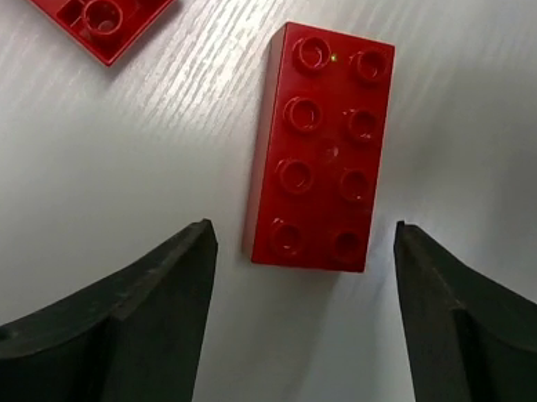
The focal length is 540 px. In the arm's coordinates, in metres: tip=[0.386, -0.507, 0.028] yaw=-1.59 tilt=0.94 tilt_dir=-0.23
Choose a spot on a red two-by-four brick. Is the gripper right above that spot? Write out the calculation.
Red two-by-four brick: pixel (326, 91)
Where the gripper would land: (302, 235)
Offset right in the picture: about 0.004 m
Offset up in the picture: about 0.038 m
Picture right, in the arm's axes = (cos(yaw), sin(yaw)) = (cos(-1.59), sin(-1.59)) = (-0.019, -1.000)
Picture up, in the arm's axes = (-sin(yaw), cos(yaw)) = (1.000, -0.019)
Move = offset right * picture right + offset up * picture up = 0.004 * (-0.019, -1.000) + 0.038 * (1.000, -0.019) = (0.038, -0.005) m
Target = tip + move = (0.386, -0.507) + (0.038, -0.005) = (0.424, -0.512) m
Distance to move = sqrt(0.038^2 + (-0.005)^2) = 0.038 m
Lined up (within 0.02 m)? 0.038 >= 0.02, so no
